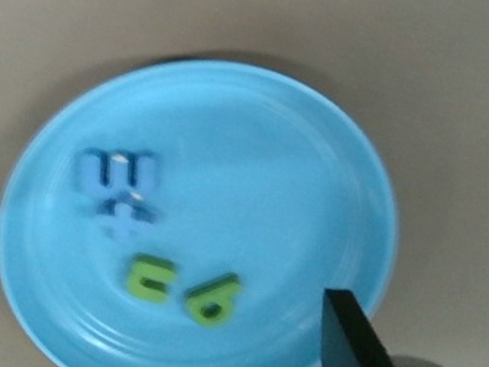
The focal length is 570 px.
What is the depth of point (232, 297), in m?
0.32
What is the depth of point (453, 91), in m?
0.30
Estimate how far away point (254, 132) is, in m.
0.29
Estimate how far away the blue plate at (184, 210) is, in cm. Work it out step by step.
Real size ≈ 19.8 cm
Opposite edges: (61, 366), (327, 100)
Size in the image = √((327 - 61)² + (366 - 100)²) = 376 px
Distance from the camera = focal length · real size / size in the image = 570 · 19.8 / 376 = 30.0 cm
